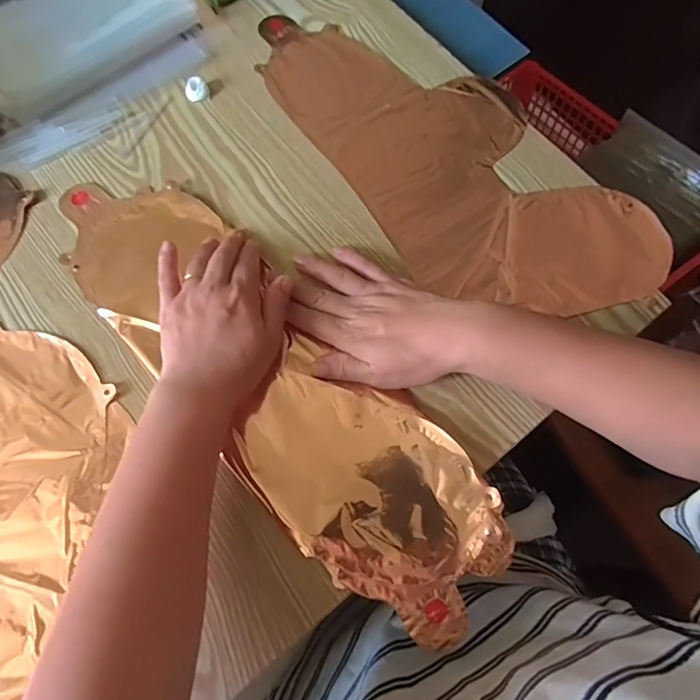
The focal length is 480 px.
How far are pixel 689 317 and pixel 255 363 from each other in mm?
671

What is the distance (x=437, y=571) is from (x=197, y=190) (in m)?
0.37

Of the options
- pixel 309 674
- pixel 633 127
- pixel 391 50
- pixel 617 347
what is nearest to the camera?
pixel 617 347

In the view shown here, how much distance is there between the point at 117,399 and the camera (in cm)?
37.2

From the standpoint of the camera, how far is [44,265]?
15.98 inches

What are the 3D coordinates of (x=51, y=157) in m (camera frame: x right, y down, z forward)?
(-0.276, -0.178, 0.441)

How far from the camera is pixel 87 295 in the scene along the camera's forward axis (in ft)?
1.30

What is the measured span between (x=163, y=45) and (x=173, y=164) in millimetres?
147

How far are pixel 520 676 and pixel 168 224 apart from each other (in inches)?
16.43

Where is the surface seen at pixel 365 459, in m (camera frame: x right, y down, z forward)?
(0.012, 0.083, 0.359)

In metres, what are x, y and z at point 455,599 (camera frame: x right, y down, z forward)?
(0.074, 0.173, 0.332)

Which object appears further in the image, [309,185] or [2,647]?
[309,185]

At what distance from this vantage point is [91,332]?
38.8cm

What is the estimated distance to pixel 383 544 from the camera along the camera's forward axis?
343 mm

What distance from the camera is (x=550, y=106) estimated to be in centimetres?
88.1

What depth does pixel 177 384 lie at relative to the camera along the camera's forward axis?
30.9 centimetres

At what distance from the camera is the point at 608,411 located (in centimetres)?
31.2

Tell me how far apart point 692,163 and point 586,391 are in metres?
0.62

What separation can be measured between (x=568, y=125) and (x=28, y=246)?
86.1cm

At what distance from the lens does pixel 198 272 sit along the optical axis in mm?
366

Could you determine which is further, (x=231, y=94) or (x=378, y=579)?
(x=231, y=94)

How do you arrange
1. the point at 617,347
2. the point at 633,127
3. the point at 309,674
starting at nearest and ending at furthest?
the point at 617,347 < the point at 309,674 < the point at 633,127
